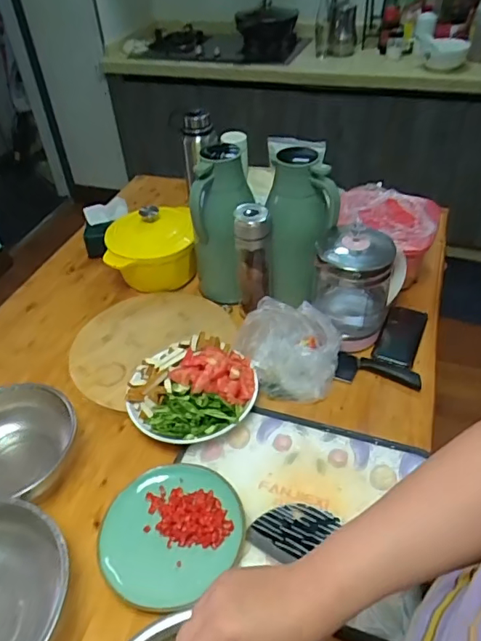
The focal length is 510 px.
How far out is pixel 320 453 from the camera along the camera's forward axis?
2.616 feet

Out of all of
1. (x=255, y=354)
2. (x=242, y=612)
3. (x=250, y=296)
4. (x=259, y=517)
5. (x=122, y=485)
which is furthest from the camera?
(x=250, y=296)

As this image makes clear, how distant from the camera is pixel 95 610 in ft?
2.163

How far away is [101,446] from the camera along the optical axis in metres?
0.843

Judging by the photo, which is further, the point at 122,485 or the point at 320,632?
the point at 122,485

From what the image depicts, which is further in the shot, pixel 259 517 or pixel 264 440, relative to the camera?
pixel 264 440

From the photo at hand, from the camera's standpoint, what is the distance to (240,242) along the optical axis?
92.4cm

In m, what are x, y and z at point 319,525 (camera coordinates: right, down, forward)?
(0.108, 0.280, 0.697)

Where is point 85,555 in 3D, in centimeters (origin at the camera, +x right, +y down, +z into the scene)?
(-21.6, 32.7, 70.8)

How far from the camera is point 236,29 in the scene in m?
1.847

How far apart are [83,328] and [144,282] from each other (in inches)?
6.75

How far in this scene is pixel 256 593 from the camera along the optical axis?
0.394 meters

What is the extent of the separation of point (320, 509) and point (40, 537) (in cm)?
38.7

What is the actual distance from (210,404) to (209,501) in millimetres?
150

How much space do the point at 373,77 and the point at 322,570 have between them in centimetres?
185.1

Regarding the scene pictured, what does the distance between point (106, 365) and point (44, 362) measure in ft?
0.504

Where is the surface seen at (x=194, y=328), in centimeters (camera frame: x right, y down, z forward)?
(-9.3, 1.7, 103.0)

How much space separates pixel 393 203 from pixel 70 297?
2.382 ft

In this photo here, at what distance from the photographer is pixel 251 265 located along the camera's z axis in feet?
3.263

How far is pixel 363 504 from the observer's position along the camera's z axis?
0.723m

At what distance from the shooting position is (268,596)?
0.393m

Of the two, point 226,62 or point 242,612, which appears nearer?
point 242,612

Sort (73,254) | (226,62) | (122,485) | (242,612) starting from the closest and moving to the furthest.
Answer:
(242,612), (122,485), (73,254), (226,62)
